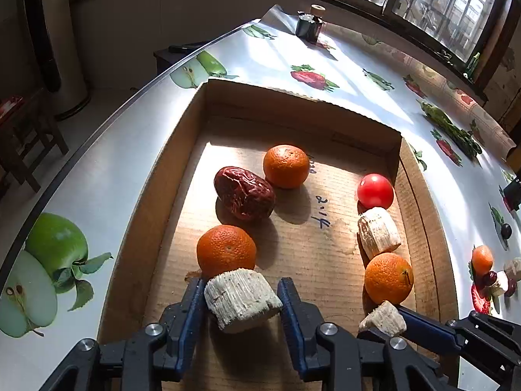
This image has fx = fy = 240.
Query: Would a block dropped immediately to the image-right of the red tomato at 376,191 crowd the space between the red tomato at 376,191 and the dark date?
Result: No.
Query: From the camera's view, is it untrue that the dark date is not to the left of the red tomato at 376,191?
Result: Yes.
